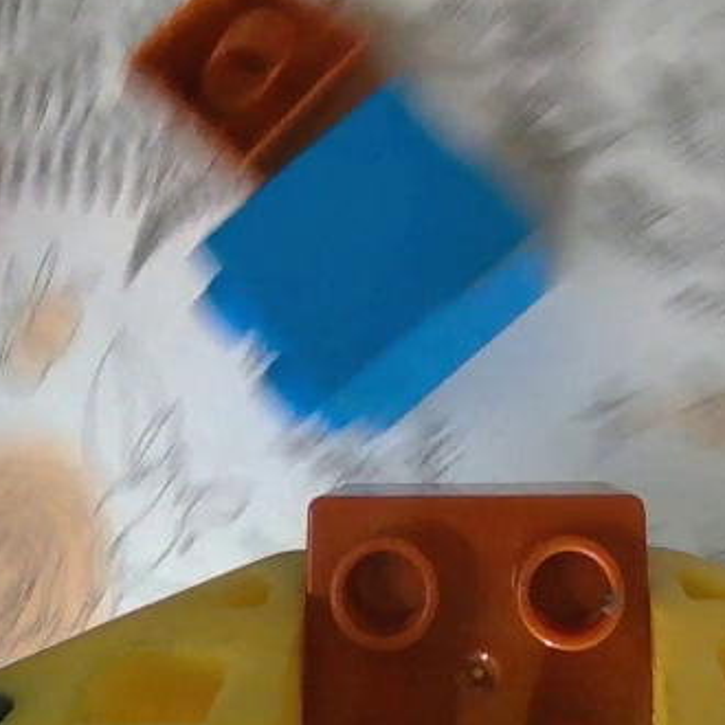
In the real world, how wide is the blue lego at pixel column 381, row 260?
0.038 m
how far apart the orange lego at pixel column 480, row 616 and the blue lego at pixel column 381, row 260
0.054 m
